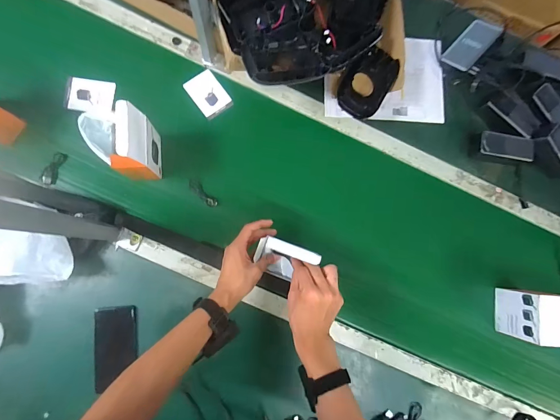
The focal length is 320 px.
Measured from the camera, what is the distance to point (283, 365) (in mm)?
657

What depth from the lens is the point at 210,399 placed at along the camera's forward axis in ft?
2.033

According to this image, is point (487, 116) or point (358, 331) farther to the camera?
point (487, 116)

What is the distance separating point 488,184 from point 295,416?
2.211 feet

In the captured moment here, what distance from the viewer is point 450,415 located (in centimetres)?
67.9

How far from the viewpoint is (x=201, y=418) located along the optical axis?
23.97 inches

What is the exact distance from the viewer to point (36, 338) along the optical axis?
615 millimetres

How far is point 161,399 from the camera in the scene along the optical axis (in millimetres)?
401

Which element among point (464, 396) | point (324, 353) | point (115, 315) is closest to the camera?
point (324, 353)

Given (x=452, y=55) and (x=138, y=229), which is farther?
(x=452, y=55)

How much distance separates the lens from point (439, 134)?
2.591 feet

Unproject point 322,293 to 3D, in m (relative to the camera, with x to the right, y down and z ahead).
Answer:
(0.064, 0.127, 0.480)

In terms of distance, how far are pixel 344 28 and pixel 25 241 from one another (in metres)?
0.701

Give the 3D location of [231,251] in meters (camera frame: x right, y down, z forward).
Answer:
(-0.084, 0.072, 0.542)

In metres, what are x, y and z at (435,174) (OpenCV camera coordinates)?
(0.372, -0.086, 0.757)

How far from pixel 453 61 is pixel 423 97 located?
0.102 m

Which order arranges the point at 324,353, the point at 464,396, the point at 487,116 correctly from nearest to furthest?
the point at 324,353
the point at 464,396
the point at 487,116

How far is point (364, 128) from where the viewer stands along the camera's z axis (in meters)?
0.736

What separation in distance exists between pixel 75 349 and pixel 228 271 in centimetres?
36.3

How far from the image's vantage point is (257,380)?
64.5cm

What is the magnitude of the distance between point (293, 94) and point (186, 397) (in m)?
0.669

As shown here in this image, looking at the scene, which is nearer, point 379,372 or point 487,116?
point 379,372

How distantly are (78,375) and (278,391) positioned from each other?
1.284 ft
